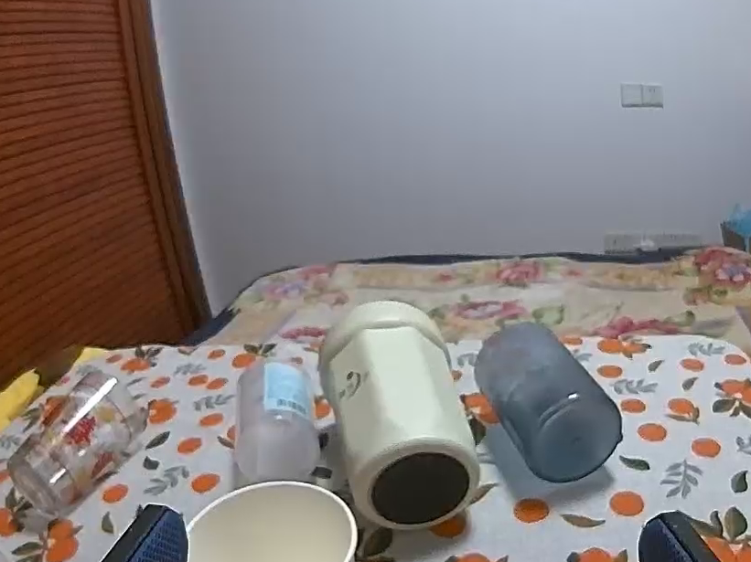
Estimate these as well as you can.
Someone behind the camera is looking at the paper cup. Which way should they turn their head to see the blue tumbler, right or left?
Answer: right
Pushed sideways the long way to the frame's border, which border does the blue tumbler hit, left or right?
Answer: left
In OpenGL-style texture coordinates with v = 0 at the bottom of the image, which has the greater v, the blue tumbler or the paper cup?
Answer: the blue tumbler
